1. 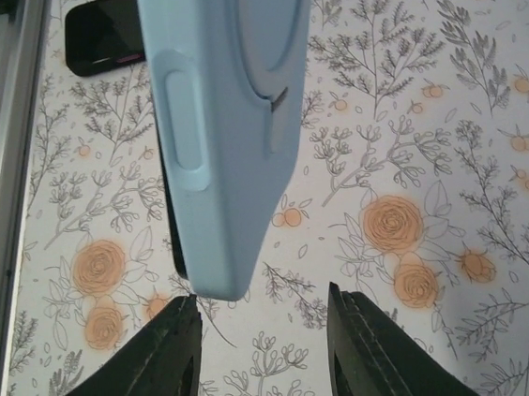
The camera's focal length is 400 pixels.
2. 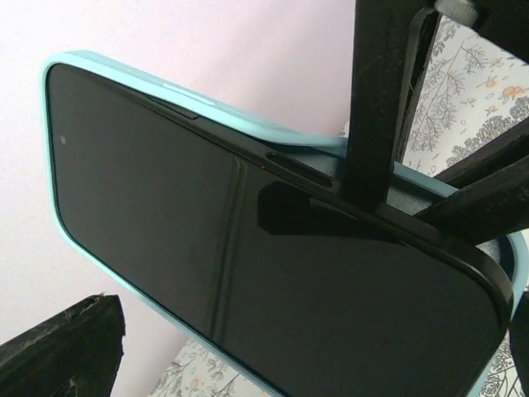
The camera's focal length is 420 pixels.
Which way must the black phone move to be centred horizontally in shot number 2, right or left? left
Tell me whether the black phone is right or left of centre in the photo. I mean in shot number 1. left
